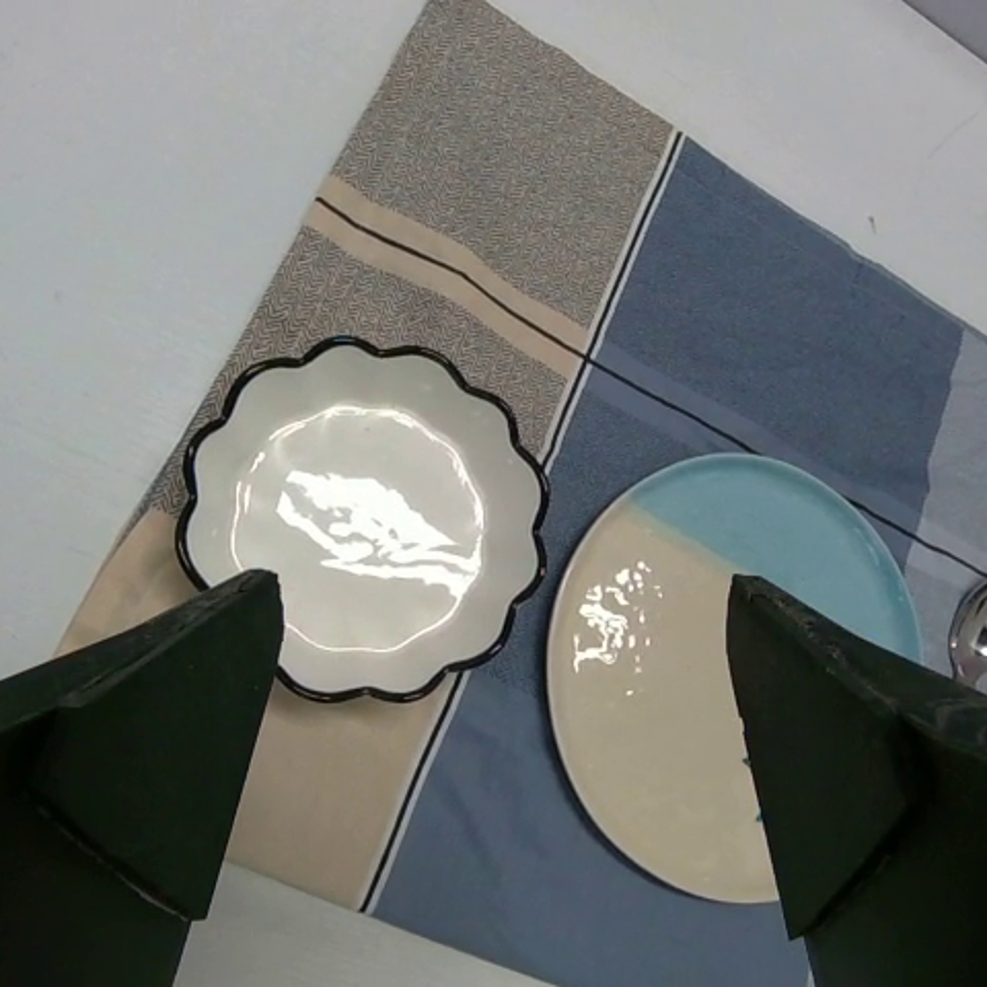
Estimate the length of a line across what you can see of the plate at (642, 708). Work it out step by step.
Actual size ≈ 20.6 cm
Edge pixels: (608, 839), (819, 481)
Apparent size = sqrt((819 - 608)^2 + (839 - 481)^2) = 416 px
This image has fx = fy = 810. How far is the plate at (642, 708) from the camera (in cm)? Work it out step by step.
Distance = focal length * actual size / apparent size = 810 * 20.6 / 416 = 40.1 cm
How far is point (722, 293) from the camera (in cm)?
42.9
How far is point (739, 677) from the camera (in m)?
0.142
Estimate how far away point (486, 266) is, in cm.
38.3
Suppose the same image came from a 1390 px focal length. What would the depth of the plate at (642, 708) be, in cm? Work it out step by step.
Distance = focal length * actual size / apparent size = 1390 * 20.6 / 416 = 68.8 cm
